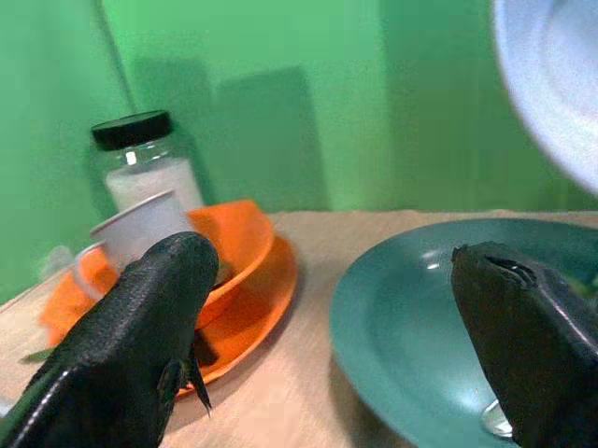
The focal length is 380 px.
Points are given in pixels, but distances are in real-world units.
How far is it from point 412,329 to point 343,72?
0.271 meters

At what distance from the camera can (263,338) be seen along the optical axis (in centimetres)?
26.9

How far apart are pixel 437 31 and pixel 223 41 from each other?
0.232 m

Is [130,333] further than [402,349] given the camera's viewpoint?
No

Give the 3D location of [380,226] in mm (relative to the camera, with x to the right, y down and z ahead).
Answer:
(87, 3, 420)

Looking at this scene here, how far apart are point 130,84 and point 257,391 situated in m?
0.442

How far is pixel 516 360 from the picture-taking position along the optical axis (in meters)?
0.073

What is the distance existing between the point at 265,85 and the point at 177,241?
15.08 inches

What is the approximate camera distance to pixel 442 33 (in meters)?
0.343

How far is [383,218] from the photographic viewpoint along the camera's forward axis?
43.3 centimetres

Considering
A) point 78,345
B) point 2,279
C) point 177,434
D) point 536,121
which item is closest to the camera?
point 78,345

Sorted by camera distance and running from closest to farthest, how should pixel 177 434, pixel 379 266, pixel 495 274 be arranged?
1. pixel 495 274
2. pixel 177 434
3. pixel 379 266

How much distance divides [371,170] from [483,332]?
1.177ft

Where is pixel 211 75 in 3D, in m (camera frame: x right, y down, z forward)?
(-0.108, -0.179, 0.455)

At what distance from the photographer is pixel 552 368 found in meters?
0.064

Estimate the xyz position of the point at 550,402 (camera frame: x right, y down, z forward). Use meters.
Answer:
(0.043, 0.031, 0.066)

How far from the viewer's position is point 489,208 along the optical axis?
398 millimetres

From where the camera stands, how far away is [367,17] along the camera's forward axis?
0.362 meters

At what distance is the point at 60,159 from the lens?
44.4 cm

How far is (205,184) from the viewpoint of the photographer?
53.1cm

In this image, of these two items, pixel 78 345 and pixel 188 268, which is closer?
pixel 78 345

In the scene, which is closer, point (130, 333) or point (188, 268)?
point (130, 333)

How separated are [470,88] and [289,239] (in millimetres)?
238
